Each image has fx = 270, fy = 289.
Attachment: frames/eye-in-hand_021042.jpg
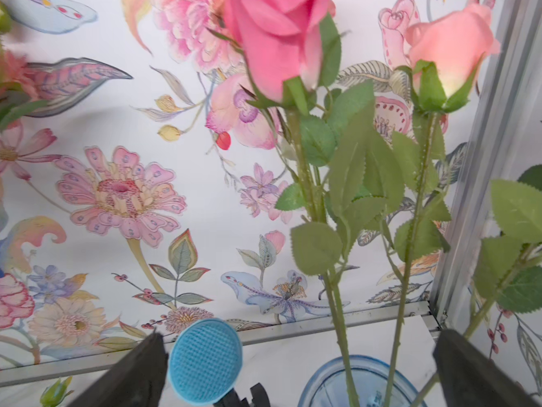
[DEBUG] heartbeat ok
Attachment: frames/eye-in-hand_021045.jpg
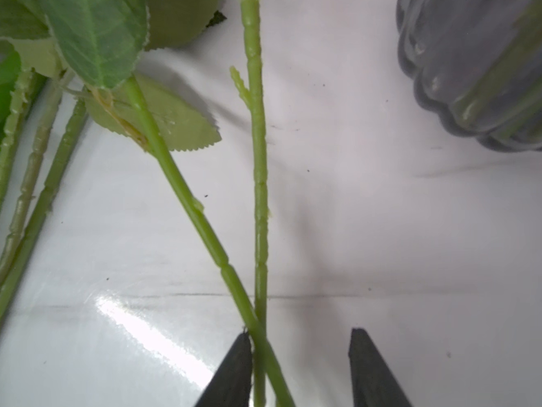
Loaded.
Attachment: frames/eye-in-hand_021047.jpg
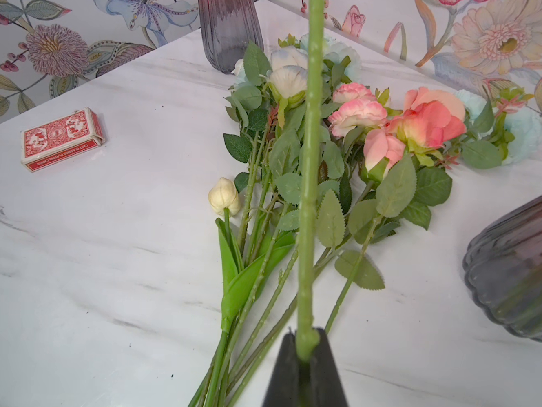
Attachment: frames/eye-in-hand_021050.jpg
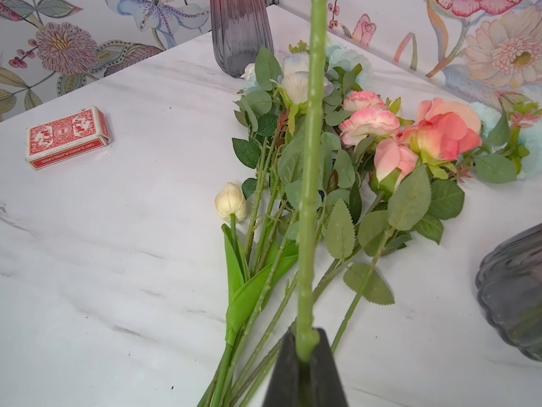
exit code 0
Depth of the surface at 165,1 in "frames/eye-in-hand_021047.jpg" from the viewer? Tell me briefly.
That's 58cm.

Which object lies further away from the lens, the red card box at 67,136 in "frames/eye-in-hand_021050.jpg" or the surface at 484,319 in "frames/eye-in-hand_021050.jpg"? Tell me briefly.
It would be the red card box at 67,136 in "frames/eye-in-hand_021050.jpg".

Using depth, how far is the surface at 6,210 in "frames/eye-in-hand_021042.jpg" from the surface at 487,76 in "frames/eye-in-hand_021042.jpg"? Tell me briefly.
About 62cm apart.

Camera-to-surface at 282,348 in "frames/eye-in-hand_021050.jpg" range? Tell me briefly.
Roughly 9cm from the viewpoint.

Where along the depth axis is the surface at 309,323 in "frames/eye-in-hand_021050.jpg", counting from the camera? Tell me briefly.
9cm or so.

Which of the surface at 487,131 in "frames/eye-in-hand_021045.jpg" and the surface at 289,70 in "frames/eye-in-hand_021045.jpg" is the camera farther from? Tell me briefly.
That would be the surface at 289,70 in "frames/eye-in-hand_021045.jpg".

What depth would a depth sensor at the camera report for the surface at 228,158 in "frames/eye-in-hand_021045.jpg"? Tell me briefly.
Maybe 13cm.

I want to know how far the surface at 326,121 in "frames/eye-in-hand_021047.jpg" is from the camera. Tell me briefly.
It's about 35cm away.

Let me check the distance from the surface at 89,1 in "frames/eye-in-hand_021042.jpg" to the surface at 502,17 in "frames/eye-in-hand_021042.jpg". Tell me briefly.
Best guess: 43cm.

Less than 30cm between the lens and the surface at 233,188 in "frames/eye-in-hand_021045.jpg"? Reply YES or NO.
YES.

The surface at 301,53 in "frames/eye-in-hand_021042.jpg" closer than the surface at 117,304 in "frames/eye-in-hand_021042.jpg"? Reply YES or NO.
YES.

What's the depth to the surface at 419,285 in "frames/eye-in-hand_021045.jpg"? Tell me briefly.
The depth is 11cm.

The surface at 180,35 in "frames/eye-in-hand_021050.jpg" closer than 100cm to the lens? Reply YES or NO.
YES.

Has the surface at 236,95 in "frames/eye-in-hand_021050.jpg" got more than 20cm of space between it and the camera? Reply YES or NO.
YES.

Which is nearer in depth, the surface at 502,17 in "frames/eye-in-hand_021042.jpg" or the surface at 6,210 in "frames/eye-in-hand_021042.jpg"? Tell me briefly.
The surface at 502,17 in "frames/eye-in-hand_021042.jpg", it seems.

